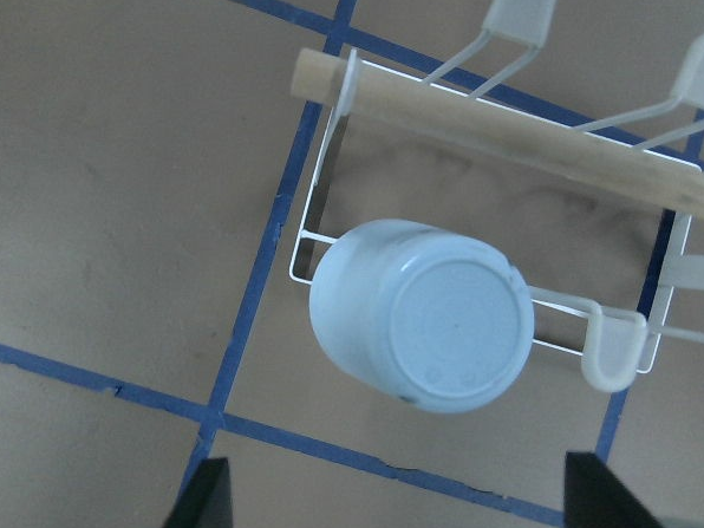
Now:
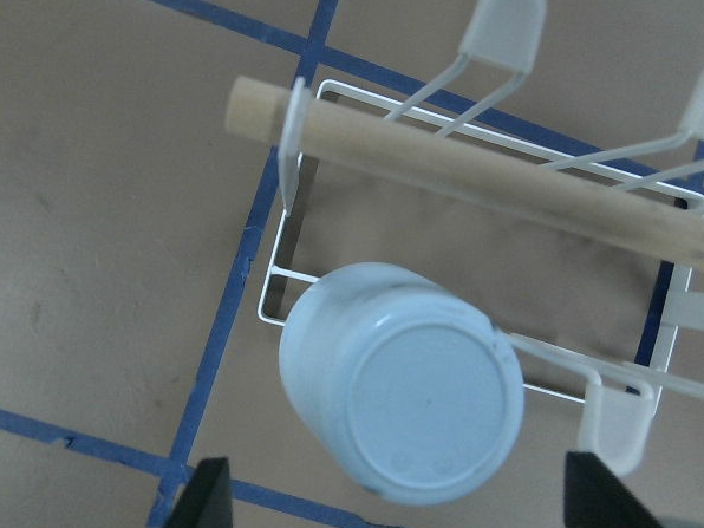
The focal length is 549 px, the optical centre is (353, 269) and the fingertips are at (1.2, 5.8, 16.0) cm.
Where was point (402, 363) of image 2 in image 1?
[434, 292]
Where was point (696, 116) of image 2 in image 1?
[685, 83]
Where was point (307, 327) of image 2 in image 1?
[345, 267]
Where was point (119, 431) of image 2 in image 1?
[163, 381]
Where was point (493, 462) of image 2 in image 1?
[508, 376]
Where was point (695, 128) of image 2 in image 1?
[684, 94]
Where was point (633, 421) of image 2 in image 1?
[629, 344]
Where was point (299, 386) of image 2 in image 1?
[337, 321]
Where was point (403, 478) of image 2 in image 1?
[434, 389]
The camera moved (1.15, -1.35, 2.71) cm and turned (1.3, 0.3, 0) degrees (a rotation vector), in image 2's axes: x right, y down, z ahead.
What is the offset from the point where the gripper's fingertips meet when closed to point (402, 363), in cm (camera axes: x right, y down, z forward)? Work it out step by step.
Match in image 1: (434, 292)
Lens distortion: small
Corrected for the turn = (434, 292) rotated by (-1.3, -0.3, 0) degrees = (431, 304)
Parallax in y = 304 - 363 = -59 px
Pixels from centre = 304 - 269 = 35 px
Depth = (focal length * move down - pixels from centre * move ahead) / parallax = (549 * (-1.35) - 35 * 2.71) / (-59) = (-741.15 - 94.85) / (-59) = -836 / (-59) = 14.2 cm
Right of the camera = (x - centre x) * depth / focal length = (402 - 353) * 14.2 / 549 = 1.3 cm
Down from the camera = (y - centre y) * depth / focal length = (363 - 269) * 14.2 / 549 = 2.4 cm
Offset = (right, down, depth) - fingertips = (1.3, 2.4, 14.2) - (1.2, 5.8, 16.0) = (0.1, -3.4, -1.8) cm
If I closed now, would that point be between the fingertips? no
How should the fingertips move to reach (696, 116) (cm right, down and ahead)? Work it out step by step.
Match in image 1: (685, 83)
Lens distortion: small
Corrected for the turn = (685, 83) rotated by (-1.3, -0.3, 0) degrees = (679, 97)
Parallax in y = 97 - 116 = -19 px
Pixels from centre = 97 - 269 = -172 px
Depth = (focal length * move down - pixels from centre * move ahead) / parallax = (549 * (-1.35) - (-172) * 2.71) / (-19) = (-741.15 - (-466.12)) / (-19) = -275.03 / (-19) = 14.5 cm
Right of the camera = (x - centre x) * depth / focal length = (696 - 353) * 14.5 / 549 = 9.1 cm
Down from the camera = (y - centre y) * depth / focal length = (116 - 269) * 14.5 / 549 = -4.0 cm
Offset = (right, down, depth) - fingertips = (9.1, -4.0, 14.5) - (1.2, 5.8, 16.0) = (7.9, -9.8, -1.5) cm
If I closed now, would that point be between the fingertips? no
